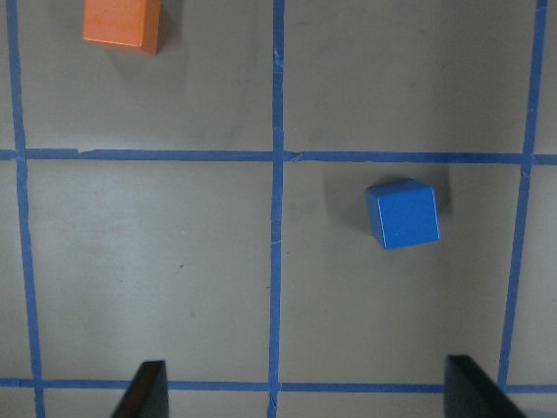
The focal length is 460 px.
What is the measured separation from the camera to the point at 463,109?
0.433 meters

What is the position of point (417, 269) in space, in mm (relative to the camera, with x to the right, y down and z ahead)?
(139, 61, 460)

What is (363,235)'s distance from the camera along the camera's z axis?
453 mm

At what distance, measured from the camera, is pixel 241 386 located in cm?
47.9

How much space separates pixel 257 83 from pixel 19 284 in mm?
312

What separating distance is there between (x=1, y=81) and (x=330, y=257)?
1.165ft

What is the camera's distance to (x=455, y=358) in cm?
14.2

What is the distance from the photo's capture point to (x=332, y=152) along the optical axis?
438mm

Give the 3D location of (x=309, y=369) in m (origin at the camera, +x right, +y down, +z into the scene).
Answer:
(0.033, 0.166, 0.477)

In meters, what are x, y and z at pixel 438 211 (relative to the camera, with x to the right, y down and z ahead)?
(0.156, 0.003, 0.450)

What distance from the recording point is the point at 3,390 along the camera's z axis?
1.563 ft

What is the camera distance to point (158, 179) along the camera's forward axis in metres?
0.439

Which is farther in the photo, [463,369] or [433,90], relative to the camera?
[433,90]

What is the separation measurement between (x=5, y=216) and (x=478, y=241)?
18.39 inches

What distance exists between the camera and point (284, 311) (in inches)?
18.33

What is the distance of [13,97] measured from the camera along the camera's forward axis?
423mm

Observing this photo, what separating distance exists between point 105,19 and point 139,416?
1.119ft

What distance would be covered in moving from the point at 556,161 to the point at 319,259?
246 millimetres

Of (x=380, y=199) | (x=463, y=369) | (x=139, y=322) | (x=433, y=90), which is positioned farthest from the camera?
(x=139, y=322)

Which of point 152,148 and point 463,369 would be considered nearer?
point 463,369

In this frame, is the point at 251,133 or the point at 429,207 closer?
the point at 429,207

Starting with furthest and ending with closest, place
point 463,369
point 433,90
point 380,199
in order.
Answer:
point 433,90
point 380,199
point 463,369

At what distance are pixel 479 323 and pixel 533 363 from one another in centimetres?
7.5
